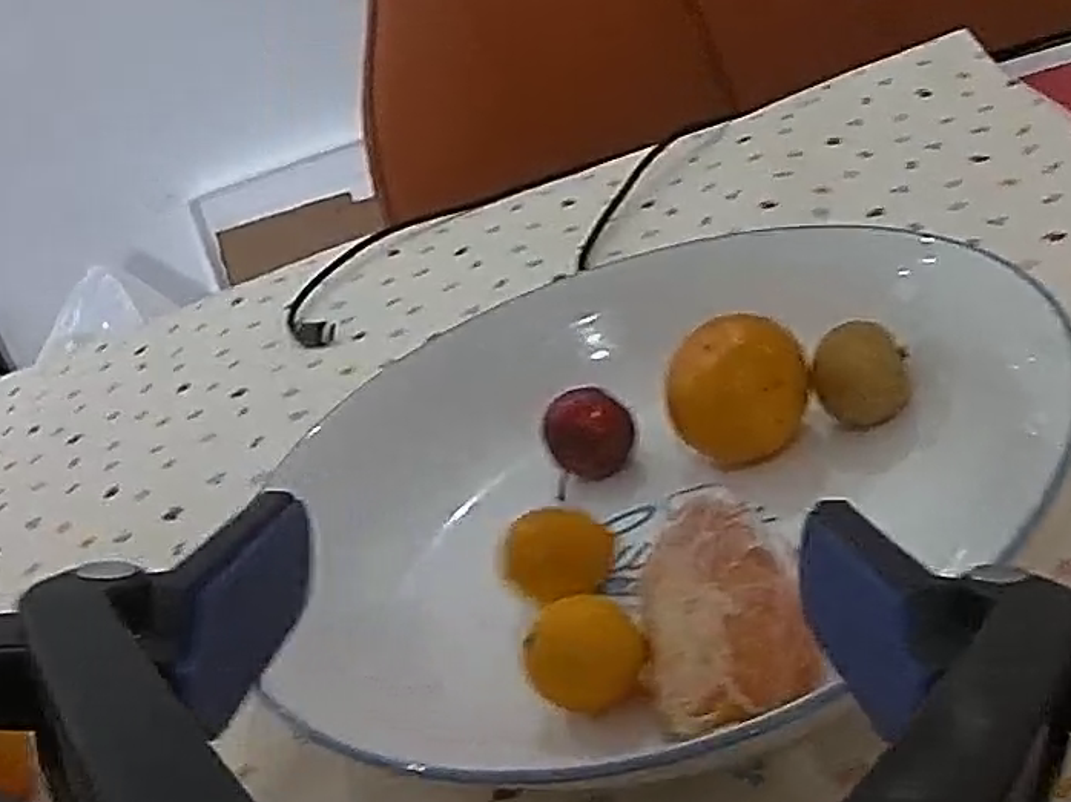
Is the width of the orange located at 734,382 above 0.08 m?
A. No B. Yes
A.
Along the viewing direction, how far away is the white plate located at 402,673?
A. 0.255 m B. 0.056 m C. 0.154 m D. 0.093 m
A.
